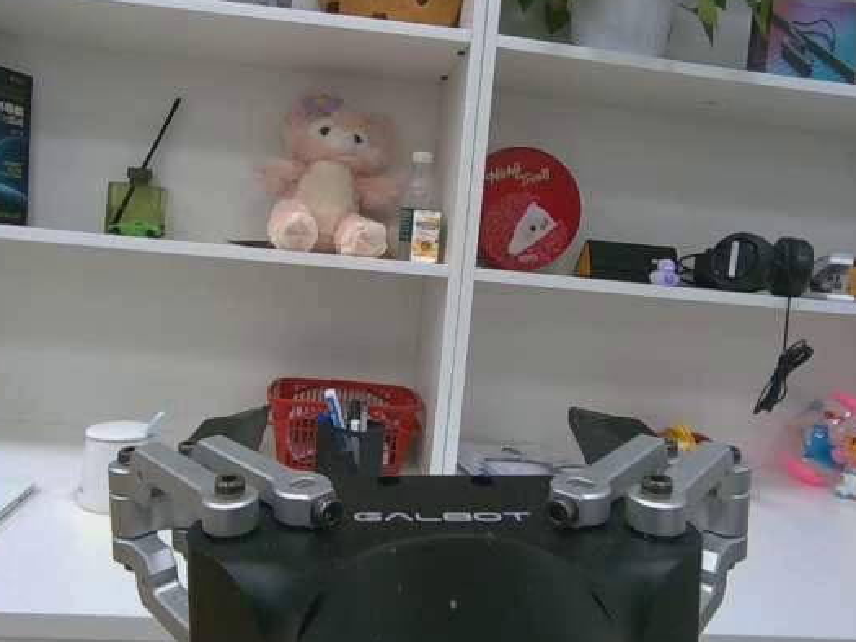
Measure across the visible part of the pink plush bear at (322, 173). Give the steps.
True span ≈ 22.2 cm
Edges: (260, 168), (396, 180)
Span in pixels = √((396 − 260)² + (180 − 168)²) = 137 px
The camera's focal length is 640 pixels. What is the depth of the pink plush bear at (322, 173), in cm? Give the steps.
Depth = focal length × true span ÷ span in pixels = 640 × 22.2 ÷ 137 = 103.7 cm
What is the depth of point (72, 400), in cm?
111.5
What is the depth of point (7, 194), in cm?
104.0
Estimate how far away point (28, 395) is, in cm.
110.7
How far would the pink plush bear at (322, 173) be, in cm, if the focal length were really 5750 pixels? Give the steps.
Depth = focal length × true span ÷ span in pixels = 5750 × 22.2 ÷ 137 = 931.8 cm
